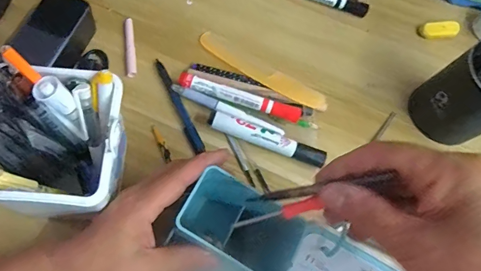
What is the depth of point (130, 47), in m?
0.451
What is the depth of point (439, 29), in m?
0.490
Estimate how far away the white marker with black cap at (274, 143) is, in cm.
40.7
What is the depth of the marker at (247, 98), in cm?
42.2
